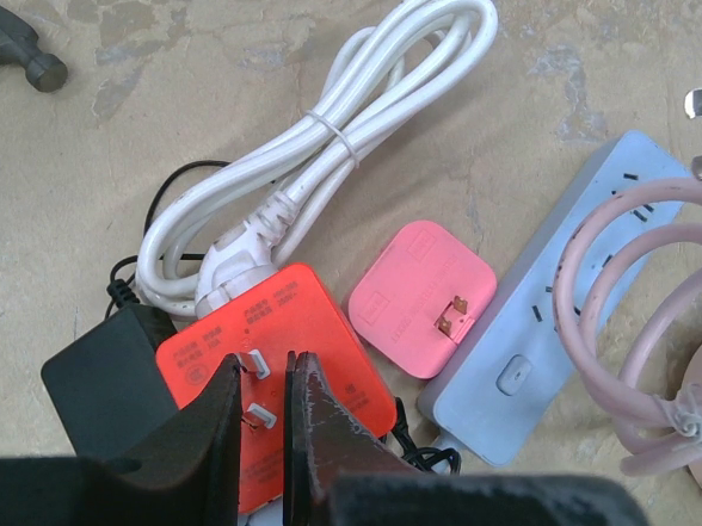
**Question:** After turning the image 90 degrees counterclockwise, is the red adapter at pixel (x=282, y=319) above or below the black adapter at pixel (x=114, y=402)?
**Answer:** Above.

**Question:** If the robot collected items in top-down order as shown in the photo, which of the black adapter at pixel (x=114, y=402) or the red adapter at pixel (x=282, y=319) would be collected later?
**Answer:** The black adapter.

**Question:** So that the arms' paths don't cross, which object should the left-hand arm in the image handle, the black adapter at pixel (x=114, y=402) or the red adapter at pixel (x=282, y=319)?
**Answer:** The black adapter.

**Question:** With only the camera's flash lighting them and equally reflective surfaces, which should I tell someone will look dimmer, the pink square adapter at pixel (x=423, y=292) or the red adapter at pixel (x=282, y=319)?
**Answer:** The pink square adapter.

